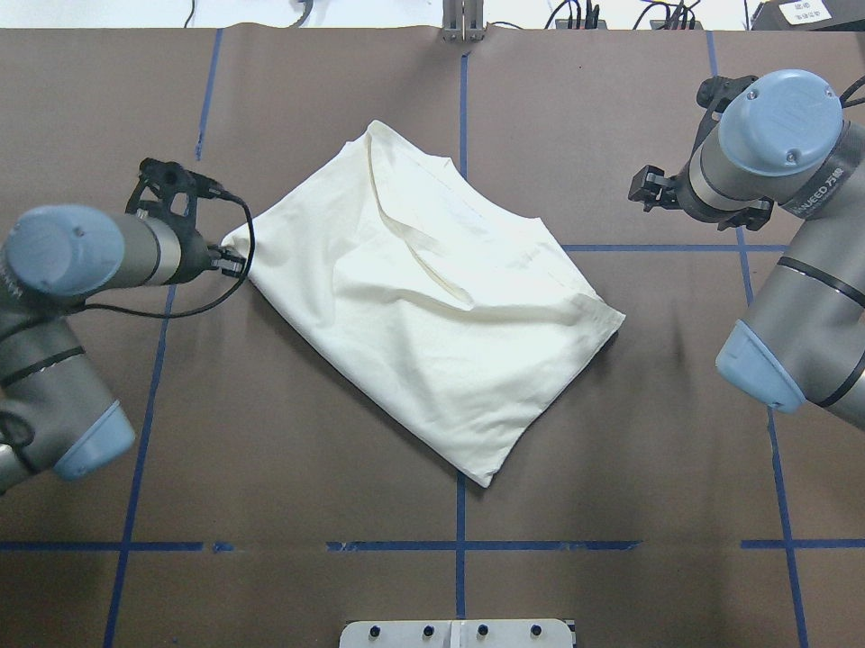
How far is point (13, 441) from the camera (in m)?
0.54
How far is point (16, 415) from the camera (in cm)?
55.3
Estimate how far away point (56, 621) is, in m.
0.72
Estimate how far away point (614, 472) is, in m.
0.79
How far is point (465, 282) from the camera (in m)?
0.86
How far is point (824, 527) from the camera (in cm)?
76.6
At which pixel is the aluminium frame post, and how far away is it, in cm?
(462, 20), 99.0 cm
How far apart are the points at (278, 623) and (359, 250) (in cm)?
47.9
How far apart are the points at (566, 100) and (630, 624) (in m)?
0.75
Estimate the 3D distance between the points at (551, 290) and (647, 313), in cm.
13.6
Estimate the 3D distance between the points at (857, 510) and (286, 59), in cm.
104.8
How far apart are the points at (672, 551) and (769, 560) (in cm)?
11.6
